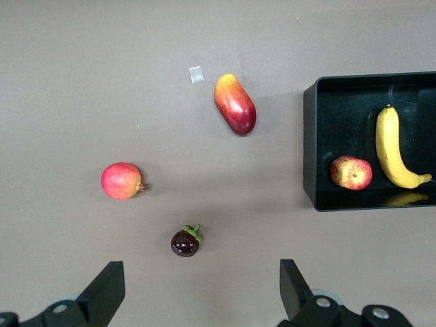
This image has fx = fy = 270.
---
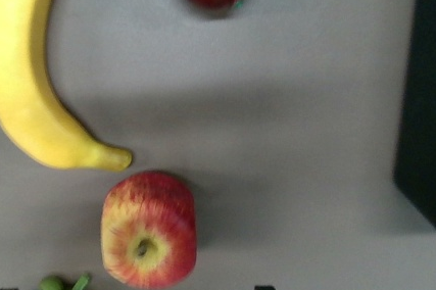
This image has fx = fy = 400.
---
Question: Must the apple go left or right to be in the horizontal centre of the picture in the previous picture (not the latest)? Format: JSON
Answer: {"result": "left"}

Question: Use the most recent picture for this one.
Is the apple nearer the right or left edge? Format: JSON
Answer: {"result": "left"}

